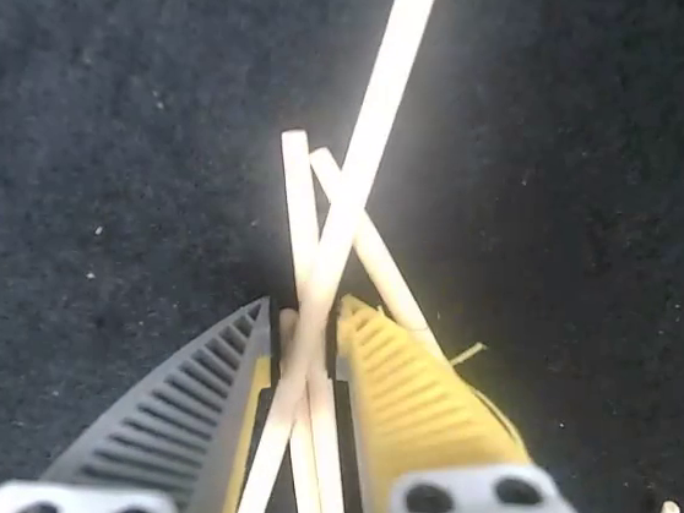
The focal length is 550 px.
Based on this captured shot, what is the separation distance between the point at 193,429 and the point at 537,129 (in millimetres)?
94

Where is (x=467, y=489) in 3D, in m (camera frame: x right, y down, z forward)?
(0.017, 0.032, 0.078)

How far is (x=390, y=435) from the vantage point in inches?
3.71

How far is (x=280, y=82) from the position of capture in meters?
0.120

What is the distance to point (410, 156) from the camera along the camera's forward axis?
0.126m

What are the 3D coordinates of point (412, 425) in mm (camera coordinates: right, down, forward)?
(12, 29, 95)

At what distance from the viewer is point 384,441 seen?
9.3 cm

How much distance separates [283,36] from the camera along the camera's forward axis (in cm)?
11.5

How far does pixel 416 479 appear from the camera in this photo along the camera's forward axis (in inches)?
3.20

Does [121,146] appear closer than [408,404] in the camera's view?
No

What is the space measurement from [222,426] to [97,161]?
69 millimetres

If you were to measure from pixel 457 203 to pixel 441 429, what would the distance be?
58 mm

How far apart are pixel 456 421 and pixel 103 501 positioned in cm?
5.5

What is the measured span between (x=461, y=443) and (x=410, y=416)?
0.40 inches

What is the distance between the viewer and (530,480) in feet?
0.259

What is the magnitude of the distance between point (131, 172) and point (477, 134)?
0.080 m

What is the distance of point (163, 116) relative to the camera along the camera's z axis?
0.122m

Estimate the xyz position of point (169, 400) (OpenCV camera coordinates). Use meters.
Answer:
(-0.030, 0.025, 0.098)

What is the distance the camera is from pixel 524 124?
0.402 ft

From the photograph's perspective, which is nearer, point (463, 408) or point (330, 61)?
point (463, 408)
